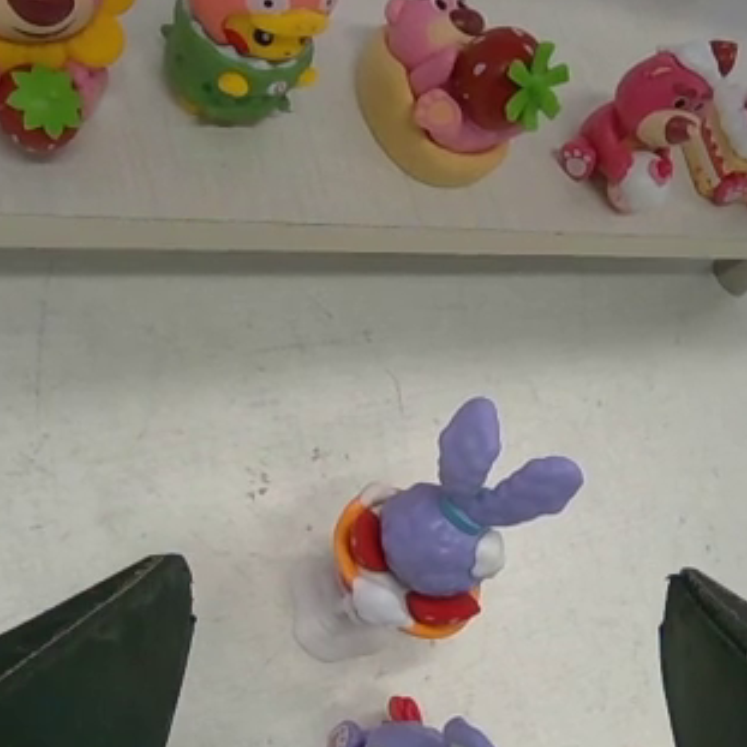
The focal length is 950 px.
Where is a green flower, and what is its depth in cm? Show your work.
Location: (536, 80)
Opposite edges: (504, 109), (566, 67)
Size in the image = sqrt((566 - 504)^2 + (109 - 67)^2) = 75 px
Real size: about 2.4 cm
Distance from the camera = focal length * real size / size in the image = 950 * 2.4 / 75 = 30.4 cm
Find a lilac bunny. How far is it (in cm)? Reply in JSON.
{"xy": [440, 536], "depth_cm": 26.4}
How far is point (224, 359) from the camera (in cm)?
33.4
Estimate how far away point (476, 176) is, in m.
0.326
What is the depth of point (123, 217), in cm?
25.8
